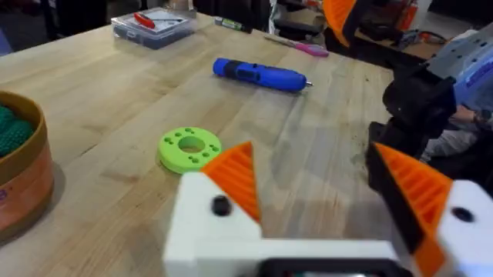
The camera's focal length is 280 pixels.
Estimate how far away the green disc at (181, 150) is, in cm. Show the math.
True size ≈ 8.7 cm
Endpoints: (158, 154), (220, 144)
Size in the image = √((220 − 158)² + (154 − 144)²) = 63 px
Depth = focal length × true size ÷ size in the image = 280 × 8.7 ÷ 63 = 38.7 cm
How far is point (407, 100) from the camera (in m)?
0.353
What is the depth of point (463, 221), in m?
0.106
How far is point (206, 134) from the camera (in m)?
0.427
